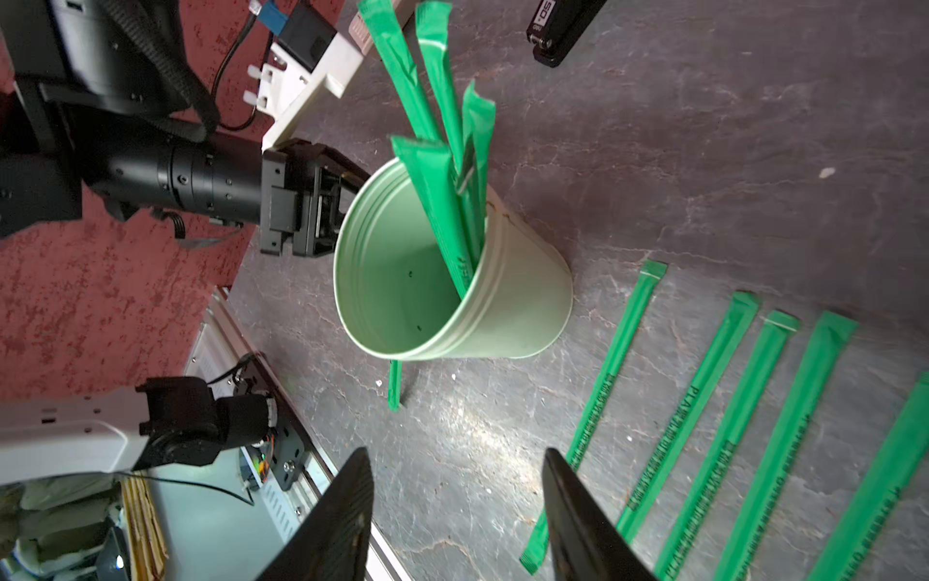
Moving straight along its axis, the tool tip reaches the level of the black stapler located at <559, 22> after 295 millimeters.
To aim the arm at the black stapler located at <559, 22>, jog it 87 millimeters to the right and 153 millimeters up.
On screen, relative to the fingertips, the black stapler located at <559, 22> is higher.
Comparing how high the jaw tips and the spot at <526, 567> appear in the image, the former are higher.
